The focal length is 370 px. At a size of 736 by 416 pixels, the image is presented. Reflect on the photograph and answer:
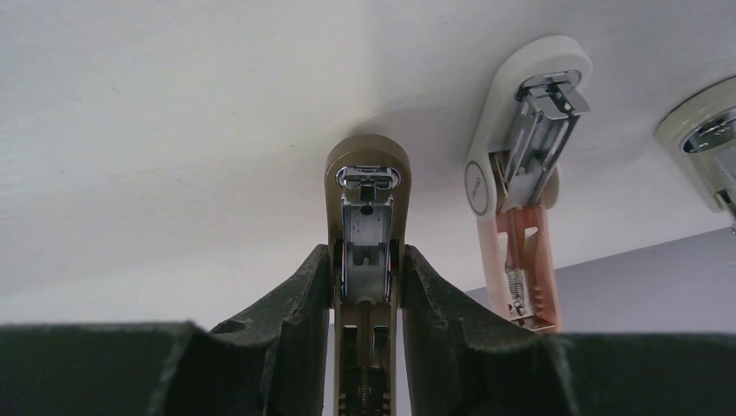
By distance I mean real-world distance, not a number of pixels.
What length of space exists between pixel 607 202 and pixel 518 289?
0.103m

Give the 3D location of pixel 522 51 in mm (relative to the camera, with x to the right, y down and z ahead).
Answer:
(42, -44, 103)

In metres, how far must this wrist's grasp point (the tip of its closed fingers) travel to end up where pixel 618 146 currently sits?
0.118

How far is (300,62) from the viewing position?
0.095m

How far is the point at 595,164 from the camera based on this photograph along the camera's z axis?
6.69 inches

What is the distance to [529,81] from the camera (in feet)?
0.345

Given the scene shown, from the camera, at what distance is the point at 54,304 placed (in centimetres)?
18.4

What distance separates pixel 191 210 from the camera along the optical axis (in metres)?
0.140

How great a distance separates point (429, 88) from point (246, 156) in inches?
2.41

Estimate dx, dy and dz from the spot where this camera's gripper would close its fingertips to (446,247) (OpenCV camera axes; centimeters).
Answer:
(4.6, 0.6, 7.1)

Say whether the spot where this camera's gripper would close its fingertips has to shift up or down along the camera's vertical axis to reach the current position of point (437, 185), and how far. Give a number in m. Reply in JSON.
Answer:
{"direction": "up", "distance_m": 0.027}

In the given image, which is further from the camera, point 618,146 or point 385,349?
point 618,146

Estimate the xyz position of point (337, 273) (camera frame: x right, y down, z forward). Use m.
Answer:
(-0.012, 0.023, 0.130)

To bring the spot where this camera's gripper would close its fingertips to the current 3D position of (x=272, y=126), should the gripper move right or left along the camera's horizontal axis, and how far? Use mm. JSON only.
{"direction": "left", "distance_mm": 28}

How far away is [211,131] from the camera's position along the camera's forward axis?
10.8 centimetres

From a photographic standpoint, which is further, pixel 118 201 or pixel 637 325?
pixel 637 325

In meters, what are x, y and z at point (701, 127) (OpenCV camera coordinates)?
(0.128, -0.031, 0.143)

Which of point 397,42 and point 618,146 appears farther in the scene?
point 618,146

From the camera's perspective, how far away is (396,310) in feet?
0.441

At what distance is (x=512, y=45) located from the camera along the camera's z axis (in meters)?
0.103

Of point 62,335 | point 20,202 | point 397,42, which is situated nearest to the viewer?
point 62,335

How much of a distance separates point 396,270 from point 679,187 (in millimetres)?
189

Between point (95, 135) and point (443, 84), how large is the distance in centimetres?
9.9

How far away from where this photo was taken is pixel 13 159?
0.103 m

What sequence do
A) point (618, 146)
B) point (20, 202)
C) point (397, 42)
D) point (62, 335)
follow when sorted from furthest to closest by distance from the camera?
point (618, 146)
point (20, 202)
point (397, 42)
point (62, 335)

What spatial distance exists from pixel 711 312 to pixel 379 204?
36.3 cm

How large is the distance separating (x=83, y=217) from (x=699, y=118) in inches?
9.06
